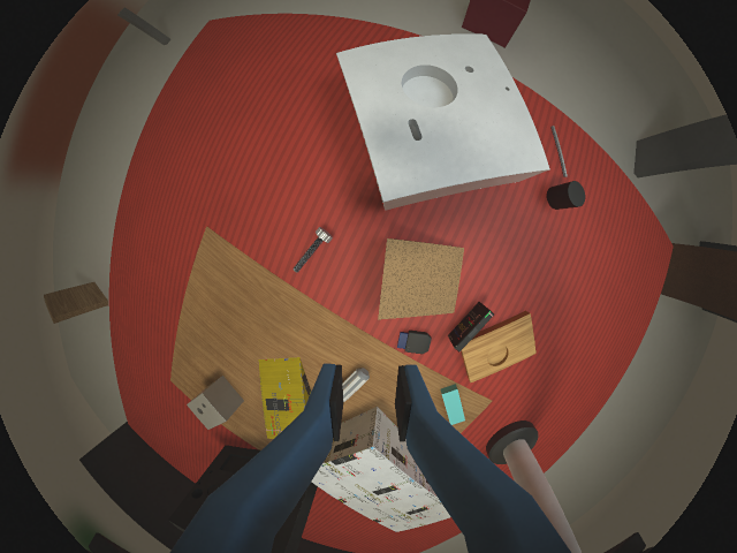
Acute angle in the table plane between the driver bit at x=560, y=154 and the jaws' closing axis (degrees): 80
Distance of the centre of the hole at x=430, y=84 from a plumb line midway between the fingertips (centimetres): 20.2
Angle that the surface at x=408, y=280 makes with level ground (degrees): 30
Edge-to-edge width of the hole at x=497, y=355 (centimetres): 3.0
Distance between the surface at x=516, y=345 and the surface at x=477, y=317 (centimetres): 7.8
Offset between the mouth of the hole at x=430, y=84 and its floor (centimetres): 2.0
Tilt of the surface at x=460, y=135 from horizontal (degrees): 0
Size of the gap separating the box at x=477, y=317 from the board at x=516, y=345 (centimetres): 0.6
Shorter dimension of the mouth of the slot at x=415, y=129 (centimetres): 0.8
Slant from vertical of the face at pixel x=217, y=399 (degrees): 1
